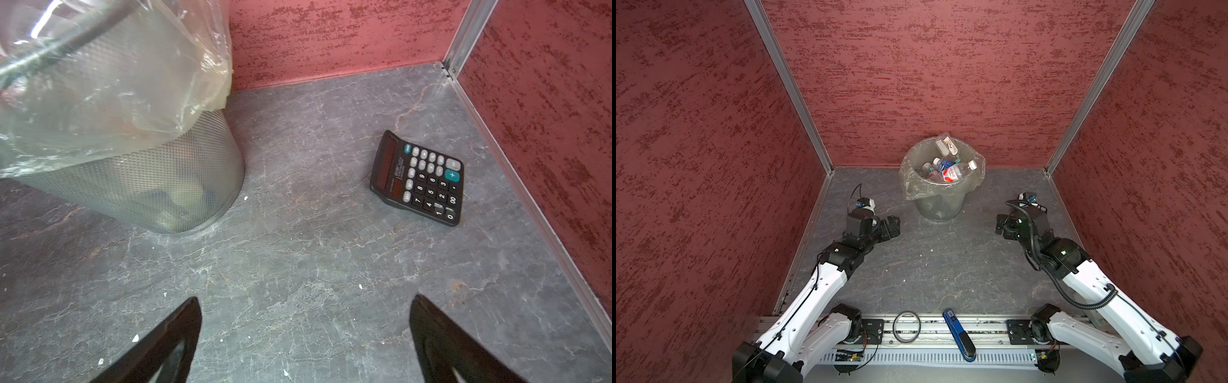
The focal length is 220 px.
Question: Project the fingertip-to-black calculator at (419, 179) vector onto the approach axis: how long is it in millimeters? Number only.
Answer: 250

Question: Relative to the gripper, how far over to the left or right is the black calculator at (419, 179) in millimeters?
Answer: right 191

